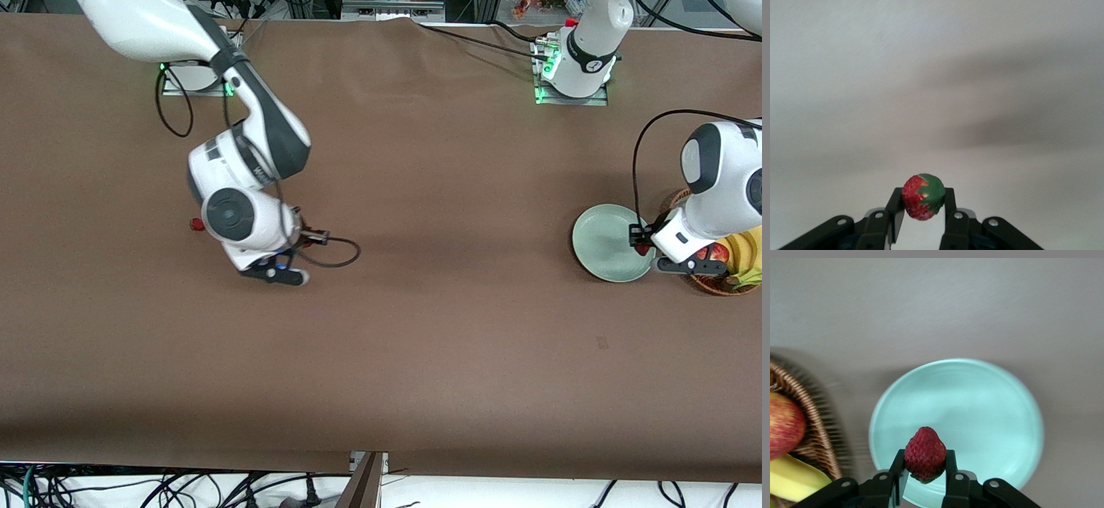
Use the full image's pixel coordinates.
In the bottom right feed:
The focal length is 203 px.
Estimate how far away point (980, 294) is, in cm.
22.3
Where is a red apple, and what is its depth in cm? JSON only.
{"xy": [783, 424], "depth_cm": 20.2}
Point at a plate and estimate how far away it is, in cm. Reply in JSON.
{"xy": [979, 409], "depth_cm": 24.8}
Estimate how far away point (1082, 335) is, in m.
0.23
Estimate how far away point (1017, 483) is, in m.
0.25
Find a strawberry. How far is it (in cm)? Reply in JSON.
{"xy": [925, 453], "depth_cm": 13.7}
